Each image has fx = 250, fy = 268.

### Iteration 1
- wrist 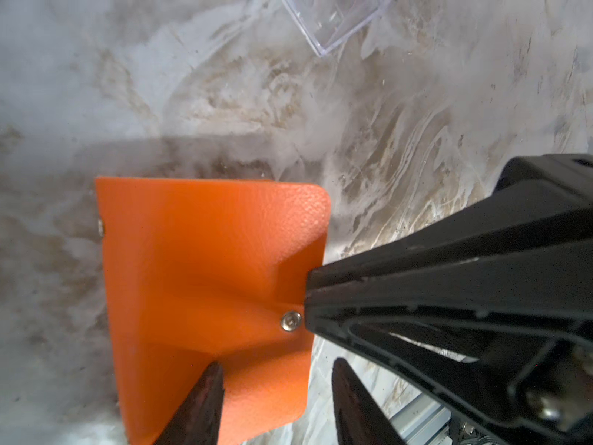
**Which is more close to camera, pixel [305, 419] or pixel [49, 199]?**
Pixel [49, 199]

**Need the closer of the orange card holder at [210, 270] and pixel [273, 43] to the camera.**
The orange card holder at [210, 270]

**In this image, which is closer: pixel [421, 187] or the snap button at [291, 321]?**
The snap button at [291, 321]


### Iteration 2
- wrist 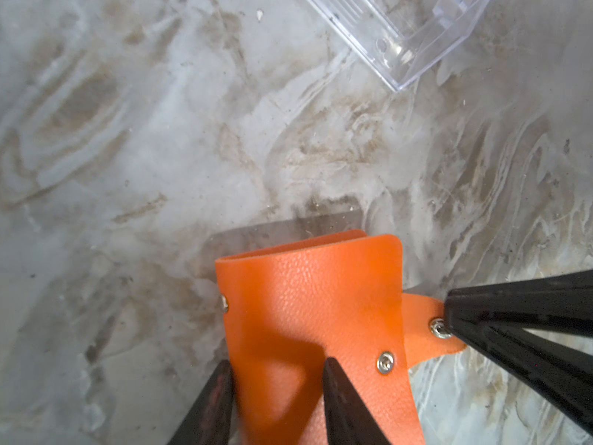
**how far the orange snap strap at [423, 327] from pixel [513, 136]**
12.5 centimeters

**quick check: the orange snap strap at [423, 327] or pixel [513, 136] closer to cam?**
The orange snap strap at [423, 327]

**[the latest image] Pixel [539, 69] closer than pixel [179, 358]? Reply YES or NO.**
NO


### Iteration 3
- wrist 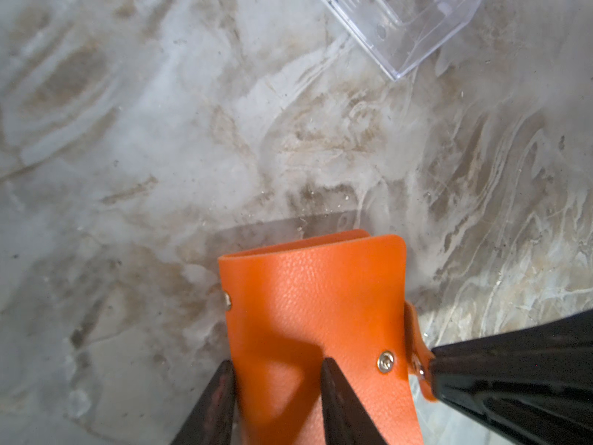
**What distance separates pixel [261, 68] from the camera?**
10.1 centimeters

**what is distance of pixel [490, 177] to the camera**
15.5 centimeters


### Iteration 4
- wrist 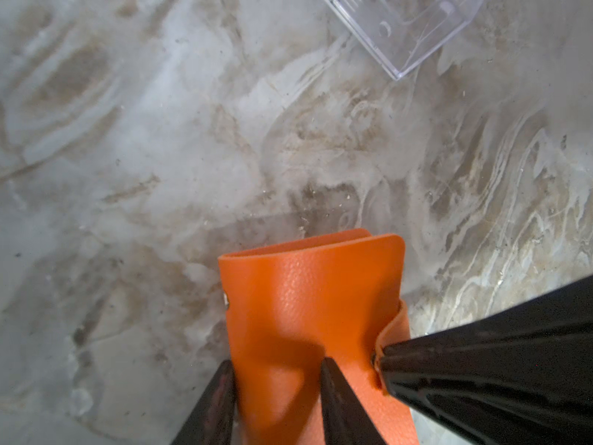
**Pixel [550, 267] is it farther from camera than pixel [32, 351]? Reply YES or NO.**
YES

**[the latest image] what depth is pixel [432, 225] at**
13.7 centimeters

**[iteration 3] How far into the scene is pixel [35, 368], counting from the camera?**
7.0 centimeters

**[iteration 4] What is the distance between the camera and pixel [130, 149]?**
8.2 centimeters

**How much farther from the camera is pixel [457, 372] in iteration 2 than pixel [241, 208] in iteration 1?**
6.2 centimeters

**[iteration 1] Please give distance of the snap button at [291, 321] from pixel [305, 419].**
9.3 centimeters

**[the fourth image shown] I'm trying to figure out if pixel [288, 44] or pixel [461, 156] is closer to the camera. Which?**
Pixel [288, 44]

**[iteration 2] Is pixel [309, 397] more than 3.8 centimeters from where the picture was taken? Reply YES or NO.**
YES

